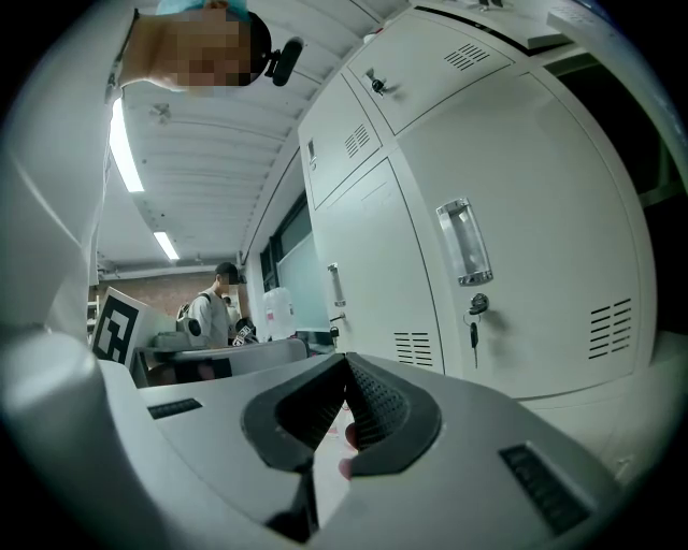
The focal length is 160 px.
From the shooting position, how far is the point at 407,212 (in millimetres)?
244

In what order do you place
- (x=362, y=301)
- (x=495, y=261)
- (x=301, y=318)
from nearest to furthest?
(x=495, y=261), (x=362, y=301), (x=301, y=318)

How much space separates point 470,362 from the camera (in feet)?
0.59

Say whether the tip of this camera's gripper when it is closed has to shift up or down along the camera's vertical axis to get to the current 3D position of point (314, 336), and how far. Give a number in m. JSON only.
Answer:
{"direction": "down", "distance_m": 0.791}

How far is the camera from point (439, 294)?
0.710 feet

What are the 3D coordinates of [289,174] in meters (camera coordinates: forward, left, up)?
(1.639, 0.629, 1.152)

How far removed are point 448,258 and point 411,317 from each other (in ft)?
0.37

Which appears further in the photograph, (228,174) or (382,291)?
(228,174)

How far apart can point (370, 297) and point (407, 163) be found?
25.3 cm

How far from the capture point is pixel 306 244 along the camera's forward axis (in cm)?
206.4

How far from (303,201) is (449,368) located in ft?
7.69

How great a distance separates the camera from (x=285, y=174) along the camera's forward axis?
1.69 meters

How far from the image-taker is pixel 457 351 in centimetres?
19.5

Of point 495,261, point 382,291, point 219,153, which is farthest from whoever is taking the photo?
point 219,153

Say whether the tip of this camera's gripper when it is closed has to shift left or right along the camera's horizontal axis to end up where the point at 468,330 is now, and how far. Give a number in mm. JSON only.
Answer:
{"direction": "right", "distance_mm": 176}

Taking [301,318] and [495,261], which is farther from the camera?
[301,318]

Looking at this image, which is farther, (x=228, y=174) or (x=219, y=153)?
(x=228, y=174)

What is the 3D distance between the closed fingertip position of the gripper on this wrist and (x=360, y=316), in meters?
0.24

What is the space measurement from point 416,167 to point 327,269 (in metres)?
0.30

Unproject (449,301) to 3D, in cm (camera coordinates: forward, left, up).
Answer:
(20.5, -14.9, -3.7)

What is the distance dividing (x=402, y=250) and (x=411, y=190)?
0.328 feet

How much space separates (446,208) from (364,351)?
31.5 centimetres

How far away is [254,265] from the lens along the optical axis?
138.40 inches

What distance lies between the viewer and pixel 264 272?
351.1 cm

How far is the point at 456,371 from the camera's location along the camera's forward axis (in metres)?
0.20

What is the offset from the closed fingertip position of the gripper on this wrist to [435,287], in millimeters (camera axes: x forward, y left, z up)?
(113, -141, 35)

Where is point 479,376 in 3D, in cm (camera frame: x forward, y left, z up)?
(16.7, -19.1, -14.4)
